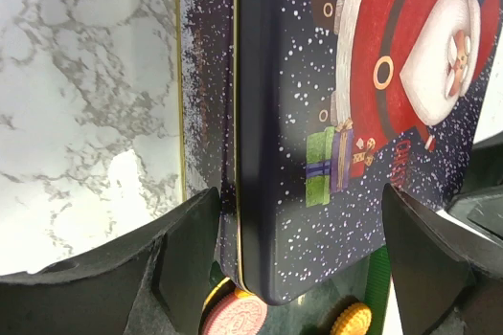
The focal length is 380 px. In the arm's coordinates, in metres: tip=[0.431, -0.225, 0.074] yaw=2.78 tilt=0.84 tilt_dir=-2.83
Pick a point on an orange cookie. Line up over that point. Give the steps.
Orange cookie: pixel (352, 324)
Going straight down, the gripper lands at: (299, 196)
Gap right in the picture ≈ 0.109 m
Gap up in the picture ≈ -0.197 m
Picture right, in the arm's axes = (cos(yaw), sin(yaw)) = (cos(2.78), sin(2.78)) = (-0.935, 0.354)
Picture up, in the arm's axes = (-sin(yaw), cos(yaw)) = (-0.354, -0.935)
Move = gap right * picture right + gap up * picture up = 0.109 * (-0.935, 0.354) + (-0.197) * (-0.354, -0.935) = (-0.032, 0.223) m
Goal = tip + move = (0.431, -0.225) + (-0.032, 0.223) = (0.399, -0.002) m
Distance to move = sqrt((-0.032)^2 + 0.223^2) = 0.225 m
Lined up before moving (within 0.02 m)? 0.225 >= 0.02, so no
